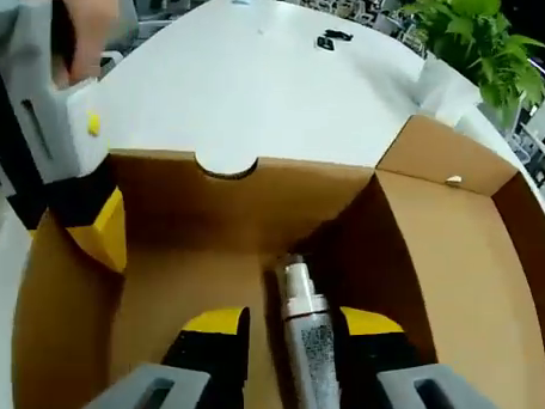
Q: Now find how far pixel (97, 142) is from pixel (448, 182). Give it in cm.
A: Approx. 18.5 centimeters.
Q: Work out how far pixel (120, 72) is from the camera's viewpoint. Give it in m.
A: Approx. 0.303 meters.
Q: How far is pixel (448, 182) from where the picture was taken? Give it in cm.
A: Approx. 13.3 centimeters.
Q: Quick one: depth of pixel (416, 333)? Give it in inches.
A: Approx. 3.3 inches.
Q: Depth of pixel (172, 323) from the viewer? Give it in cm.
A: Approx. 13.5 centimeters.
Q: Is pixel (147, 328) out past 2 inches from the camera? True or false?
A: True.
